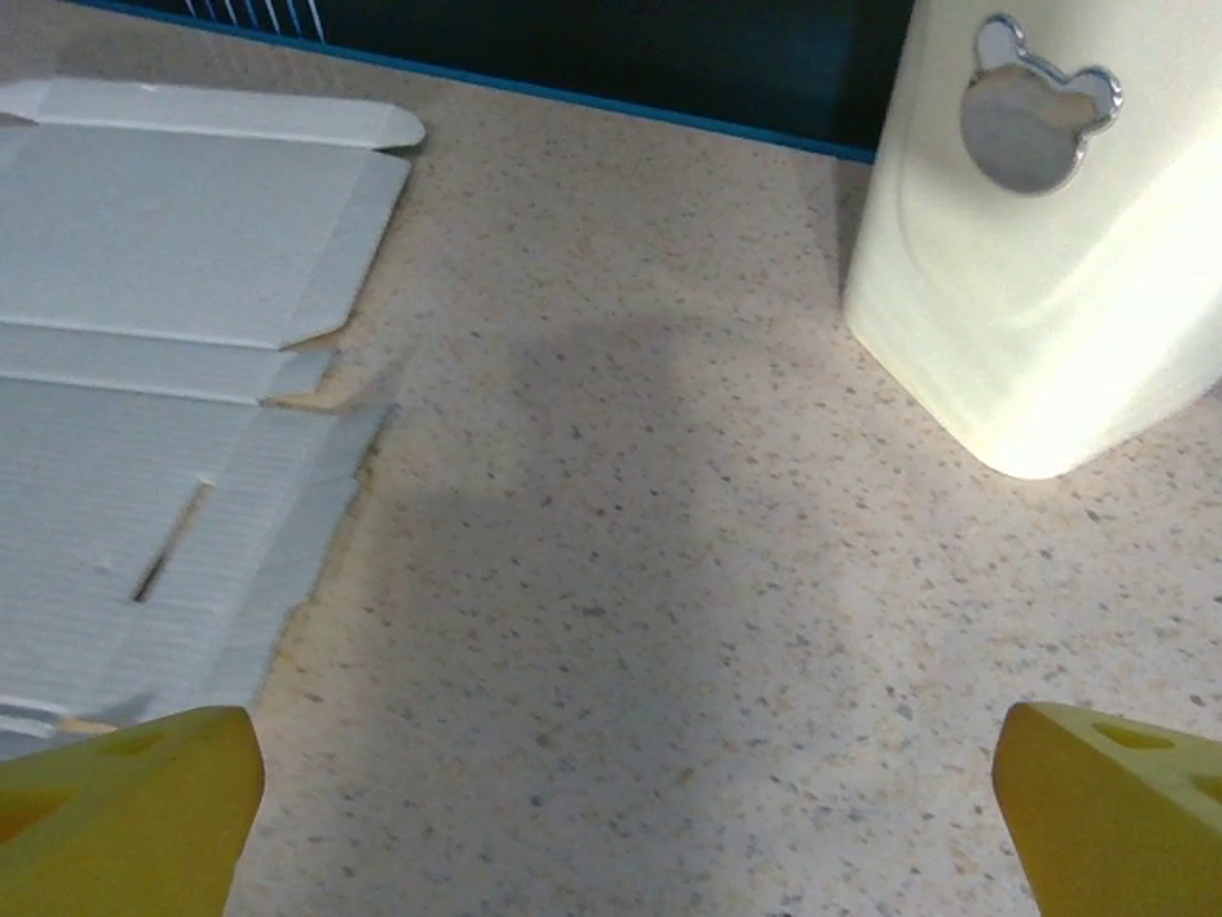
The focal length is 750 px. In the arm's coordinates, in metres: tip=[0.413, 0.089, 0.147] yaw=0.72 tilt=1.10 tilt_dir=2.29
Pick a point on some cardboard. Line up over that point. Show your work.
Cardboard: pixel (172, 514)
Going straight down, the gripper lands at: (624, 893)
Error right in the picture ~ -0.165 m
Error up in the picture ~ 0.122 m
Picture right, in the arm's axes = (cos(yaw), sin(yaw)) = (cos(0.72), sin(0.72)) = (0.752, 0.659)
Picture up, in the arm's axes = (-sin(yaw), cos(yaw)) = (-0.659, 0.752)
Move = error right * picture right + error up * picture up = -0.165 * (0.752, 0.659) + 0.122 * (-0.659, 0.752) = (-0.204, -0.017) m
New position = tip + move = (0.413, 0.089) + (-0.204, -0.017) = (0.209, 0.072) m
Distance to move = sqrt((-0.204)**2 + (-0.017)**2) = 0.205 m
Lined up already (within 0.02 m)? 0.205 >= 0.02, so no
